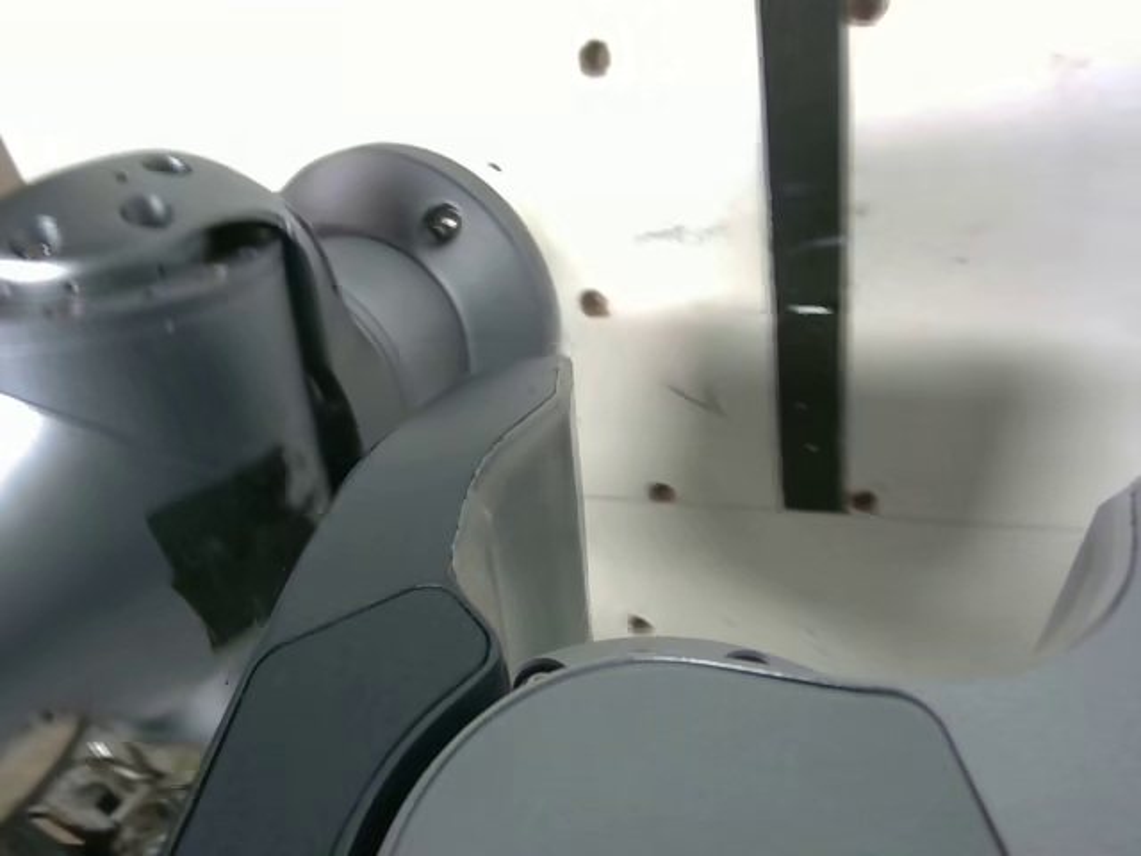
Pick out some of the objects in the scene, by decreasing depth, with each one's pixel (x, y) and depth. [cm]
shiny metal part: [444, 220], 19.7 cm
black strip: [801, 41], 16.0 cm
black strip: [230, 546], 13.3 cm

